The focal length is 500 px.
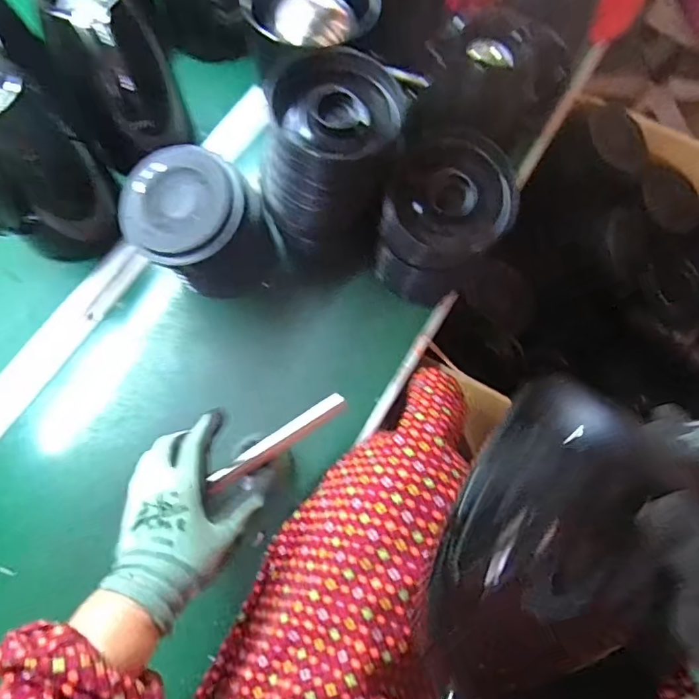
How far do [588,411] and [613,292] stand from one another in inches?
21.13

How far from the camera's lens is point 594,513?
296 millimetres

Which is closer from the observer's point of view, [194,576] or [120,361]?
[194,576]

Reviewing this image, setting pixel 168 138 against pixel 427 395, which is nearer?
pixel 427 395

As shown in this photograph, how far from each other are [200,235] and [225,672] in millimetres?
388

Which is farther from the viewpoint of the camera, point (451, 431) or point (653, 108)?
point (653, 108)

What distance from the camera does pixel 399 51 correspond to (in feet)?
2.012

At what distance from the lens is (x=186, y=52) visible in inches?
27.29

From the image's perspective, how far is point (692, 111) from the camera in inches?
56.63

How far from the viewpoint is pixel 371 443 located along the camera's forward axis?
47.6cm

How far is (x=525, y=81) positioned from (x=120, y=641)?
22.77 inches

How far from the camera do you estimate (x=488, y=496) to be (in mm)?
323

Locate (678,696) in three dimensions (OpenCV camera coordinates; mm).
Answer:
(193, 203, 292)

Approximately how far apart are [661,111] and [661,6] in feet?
1.318

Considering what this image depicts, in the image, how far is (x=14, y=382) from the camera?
0.541m

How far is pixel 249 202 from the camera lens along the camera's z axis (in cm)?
51.0

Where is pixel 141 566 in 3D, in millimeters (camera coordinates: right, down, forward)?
(-154, 161, 369)

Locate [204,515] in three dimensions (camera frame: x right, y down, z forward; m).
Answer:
(-0.114, 0.130, 0.390)

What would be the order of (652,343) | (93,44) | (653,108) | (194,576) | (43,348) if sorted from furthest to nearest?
(653,108) → (652,343) → (43,348) → (93,44) → (194,576)

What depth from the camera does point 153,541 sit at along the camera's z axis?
37.6 centimetres

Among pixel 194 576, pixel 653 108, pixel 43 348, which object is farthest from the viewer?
pixel 653 108

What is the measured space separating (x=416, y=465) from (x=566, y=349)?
1.603ft

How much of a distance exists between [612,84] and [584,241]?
130.6 cm
